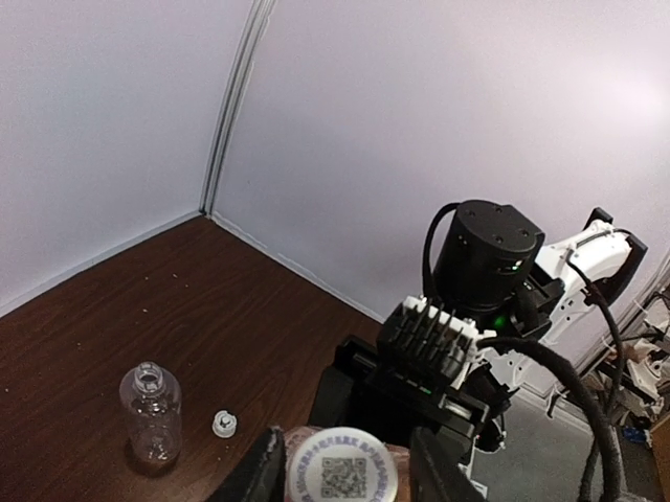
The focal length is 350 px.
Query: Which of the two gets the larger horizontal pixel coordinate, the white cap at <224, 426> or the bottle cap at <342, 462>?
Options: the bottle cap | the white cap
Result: the bottle cap
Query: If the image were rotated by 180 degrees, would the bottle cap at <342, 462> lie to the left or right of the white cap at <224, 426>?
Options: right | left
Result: left
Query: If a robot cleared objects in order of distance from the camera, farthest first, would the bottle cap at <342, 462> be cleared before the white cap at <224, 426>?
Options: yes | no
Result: no
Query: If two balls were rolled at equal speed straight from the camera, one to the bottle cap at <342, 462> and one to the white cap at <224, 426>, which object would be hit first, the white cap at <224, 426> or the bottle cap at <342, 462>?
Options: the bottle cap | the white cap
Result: the bottle cap
